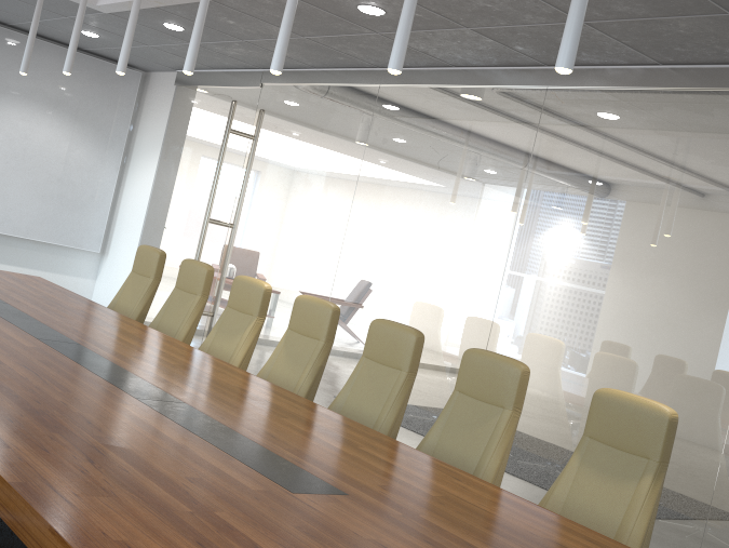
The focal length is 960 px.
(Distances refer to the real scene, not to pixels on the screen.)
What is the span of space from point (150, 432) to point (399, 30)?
7.16 feet

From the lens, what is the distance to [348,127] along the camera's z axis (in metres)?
9.25

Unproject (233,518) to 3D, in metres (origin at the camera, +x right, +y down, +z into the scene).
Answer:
(-0.39, 0.73, 2.88)

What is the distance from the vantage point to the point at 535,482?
23.0 feet

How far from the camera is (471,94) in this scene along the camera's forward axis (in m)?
8.08

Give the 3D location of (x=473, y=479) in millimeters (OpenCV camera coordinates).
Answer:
(481, 909, 4333)

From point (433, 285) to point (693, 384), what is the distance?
8.00ft

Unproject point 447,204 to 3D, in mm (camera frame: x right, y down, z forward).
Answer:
(695, -582, 8082)

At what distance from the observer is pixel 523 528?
3674 millimetres

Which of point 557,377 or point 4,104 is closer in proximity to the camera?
point 557,377

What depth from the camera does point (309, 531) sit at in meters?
2.95

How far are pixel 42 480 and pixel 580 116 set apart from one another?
17.8ft

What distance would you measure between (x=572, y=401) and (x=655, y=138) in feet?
6.26

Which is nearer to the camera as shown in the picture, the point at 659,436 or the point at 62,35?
the point at 659,436

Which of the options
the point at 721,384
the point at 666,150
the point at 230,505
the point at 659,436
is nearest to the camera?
the point at 230,505

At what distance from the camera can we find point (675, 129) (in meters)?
6.60

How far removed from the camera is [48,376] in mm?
4248

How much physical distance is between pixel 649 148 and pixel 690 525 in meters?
2.49

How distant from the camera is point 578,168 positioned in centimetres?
715

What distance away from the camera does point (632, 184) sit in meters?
6.79

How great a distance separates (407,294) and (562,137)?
1907mm

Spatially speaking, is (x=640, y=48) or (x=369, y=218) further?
(x=369, y=218)

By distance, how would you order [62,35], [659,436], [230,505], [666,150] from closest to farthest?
[230,505], [659,436], [666,150], [62,35]
